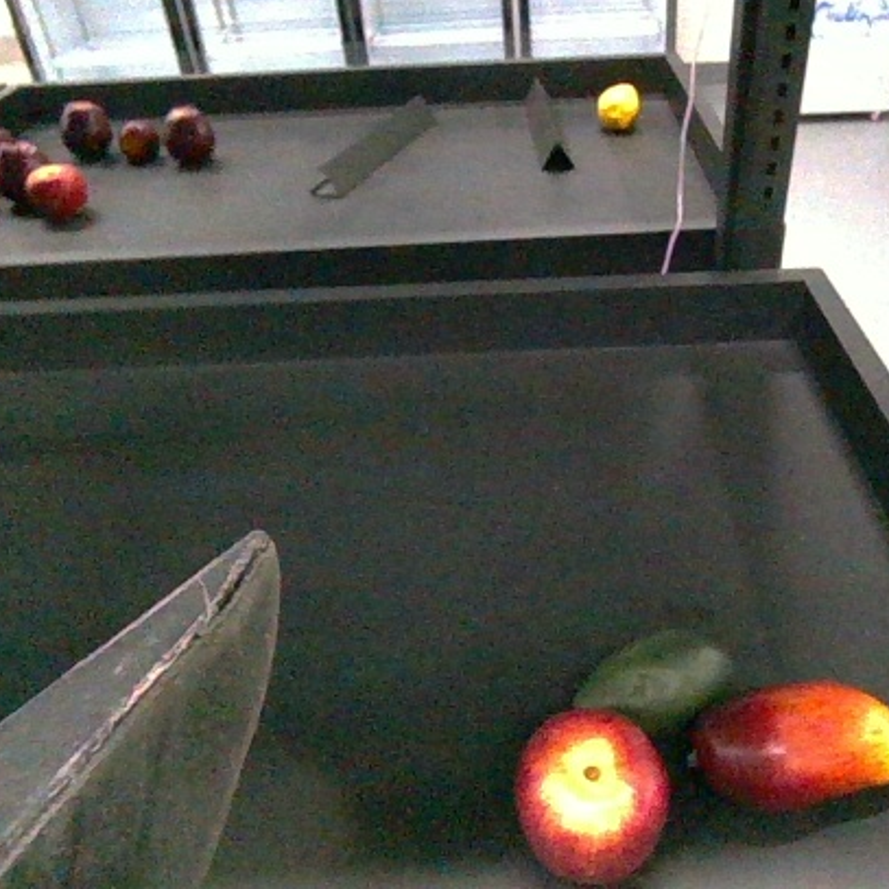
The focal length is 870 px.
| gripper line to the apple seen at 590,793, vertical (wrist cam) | Down by 12.9 inches |
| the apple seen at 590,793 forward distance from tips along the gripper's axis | 7.6 inches |
